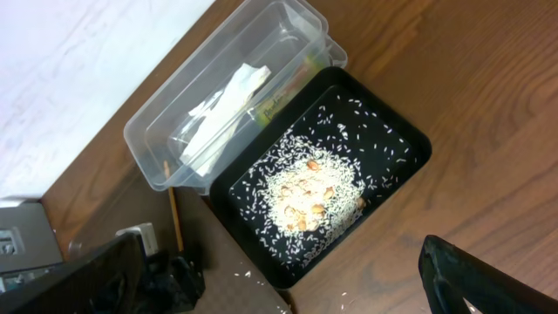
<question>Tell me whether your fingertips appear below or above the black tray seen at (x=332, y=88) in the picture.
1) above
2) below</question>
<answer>2</answer>
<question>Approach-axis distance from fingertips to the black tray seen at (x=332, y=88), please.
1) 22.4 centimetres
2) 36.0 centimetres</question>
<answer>2</answer>
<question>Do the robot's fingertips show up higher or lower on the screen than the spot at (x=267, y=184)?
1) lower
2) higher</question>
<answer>1</answer>
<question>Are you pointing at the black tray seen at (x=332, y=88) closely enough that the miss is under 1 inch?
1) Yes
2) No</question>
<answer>2</answer>
